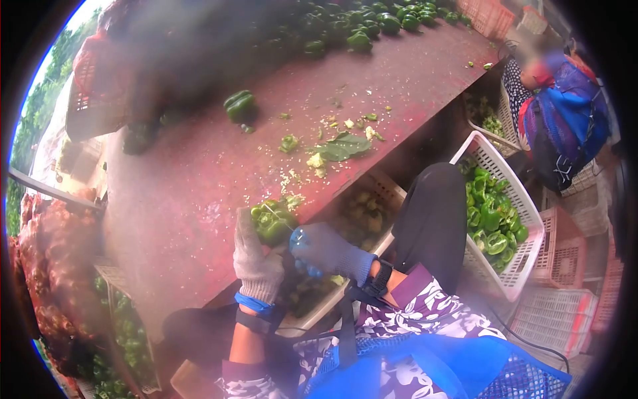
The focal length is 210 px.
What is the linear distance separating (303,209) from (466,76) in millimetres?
738

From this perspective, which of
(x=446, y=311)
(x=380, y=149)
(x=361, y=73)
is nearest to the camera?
(x=446, y=311)

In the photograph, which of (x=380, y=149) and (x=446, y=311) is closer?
(x=446, y=311)

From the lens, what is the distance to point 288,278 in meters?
0.62

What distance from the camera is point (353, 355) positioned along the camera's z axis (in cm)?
26.9

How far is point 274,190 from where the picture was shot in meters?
0.45

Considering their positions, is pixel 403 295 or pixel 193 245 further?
pixel 193 245

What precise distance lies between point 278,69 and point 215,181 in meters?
0.39

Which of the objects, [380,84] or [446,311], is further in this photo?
[380,84]

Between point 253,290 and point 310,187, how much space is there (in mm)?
239

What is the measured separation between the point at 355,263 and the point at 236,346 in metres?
0.25

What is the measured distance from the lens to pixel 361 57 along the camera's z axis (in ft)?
1.70

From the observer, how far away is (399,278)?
0.28 metres

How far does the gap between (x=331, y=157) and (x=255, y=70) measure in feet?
1.35

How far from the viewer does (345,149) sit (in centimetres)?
44.2

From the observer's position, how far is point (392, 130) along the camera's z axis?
0.44m

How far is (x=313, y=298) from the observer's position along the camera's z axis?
0.61m

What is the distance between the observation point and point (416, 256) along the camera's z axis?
0.32m

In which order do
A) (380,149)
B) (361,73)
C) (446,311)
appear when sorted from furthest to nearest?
(361,73) > (380,149) > (446,311)

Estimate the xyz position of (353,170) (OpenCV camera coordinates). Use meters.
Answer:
(0.077, -0.087, 0.438)

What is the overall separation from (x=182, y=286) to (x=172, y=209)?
0.21m

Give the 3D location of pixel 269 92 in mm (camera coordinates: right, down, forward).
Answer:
(-142, -347, 520)

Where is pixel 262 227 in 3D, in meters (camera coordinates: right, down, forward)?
(-0.098, 0.030, 0.353)
